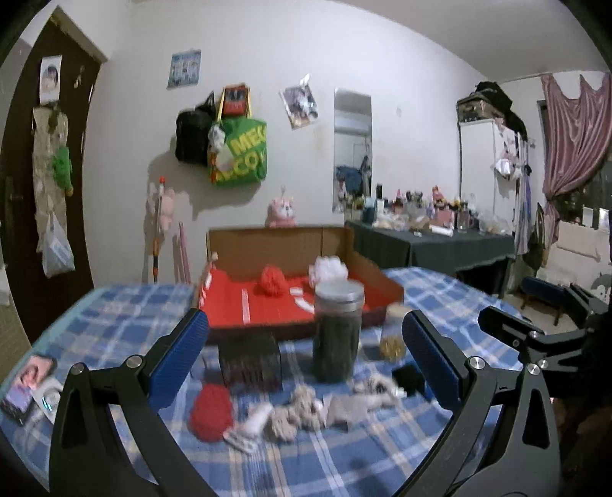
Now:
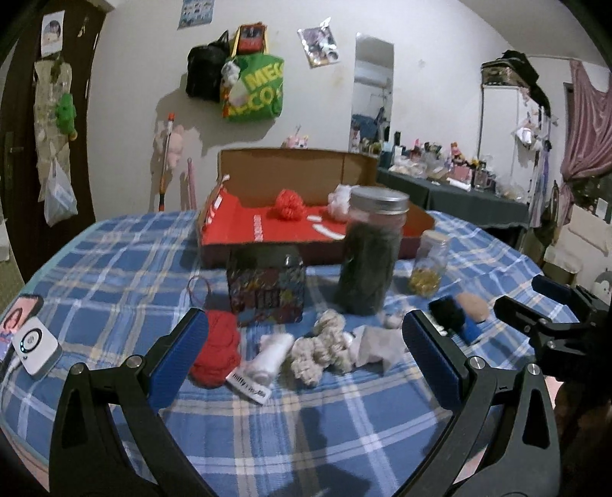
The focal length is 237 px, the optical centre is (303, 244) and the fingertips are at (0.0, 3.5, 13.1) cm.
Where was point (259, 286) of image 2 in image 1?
[245, 369]
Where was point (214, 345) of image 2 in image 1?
[212, 409]
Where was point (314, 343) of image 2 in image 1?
[288, 412]
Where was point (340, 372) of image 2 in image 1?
[312, 431]
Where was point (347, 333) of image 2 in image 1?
[317, 400]
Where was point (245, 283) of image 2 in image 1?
[233, 365]
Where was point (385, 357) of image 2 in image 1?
[349, 419]
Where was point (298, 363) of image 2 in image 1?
[277, 425]
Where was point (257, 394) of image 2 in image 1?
[247, 447]
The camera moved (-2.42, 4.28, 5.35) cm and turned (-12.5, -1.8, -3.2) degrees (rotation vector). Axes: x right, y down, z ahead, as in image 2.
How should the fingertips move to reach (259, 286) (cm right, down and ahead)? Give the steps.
Match in image 1: (245, 369)
Lens distortion: too large to triangulate
Estimated depth ≈ 19.9 cm
Right of the camera ≈ -3.9 cm
Down from the camera ≈ 3.7 cm
Offset = (right, down, depth) - fingertips = (-3.9, 3.7, 19.9) - (0.0, 3.5, 13.1) = (-3.9, 0.2, 6.8) cm
Would closing now pinch that exact spot? no
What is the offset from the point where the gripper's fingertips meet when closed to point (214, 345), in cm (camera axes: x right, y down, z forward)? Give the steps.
Match in image 1: (212, 409)
Lens distortion: too large to triangulate
Estimated depth ≈ 15.8 cm
Right of the camera ≈ -6.8 cm
Down from the camera ≈ 7.6 cm
Offset = (right, down, depth) - fingertips = (-6.8, 7.6, 15.8) - (0.0, 3.5, 13.1) = (-6.8, 4.1, 2.7) cm
Would closing now pinch that exact spot? no
